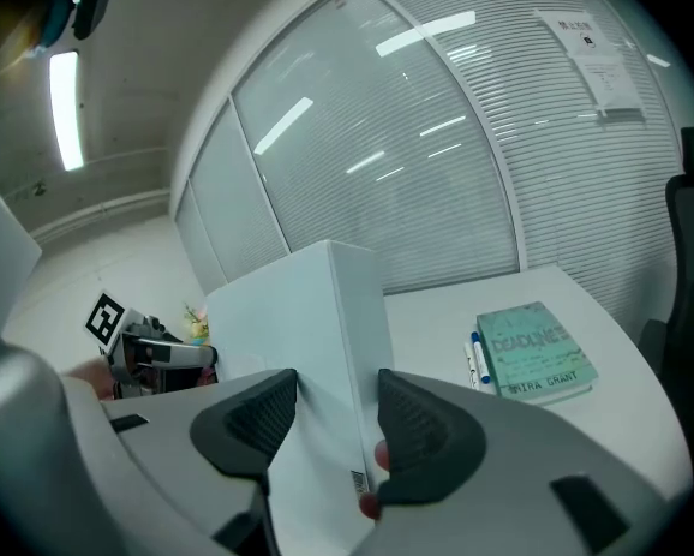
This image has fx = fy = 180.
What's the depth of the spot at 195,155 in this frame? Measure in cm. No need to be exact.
126 centimetres.
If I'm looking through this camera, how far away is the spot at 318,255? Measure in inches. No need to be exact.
About 4 inches from the camera.
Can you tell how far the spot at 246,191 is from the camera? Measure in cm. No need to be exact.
113 centimetres.
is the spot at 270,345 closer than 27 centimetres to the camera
Yes
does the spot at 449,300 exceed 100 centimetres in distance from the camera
No
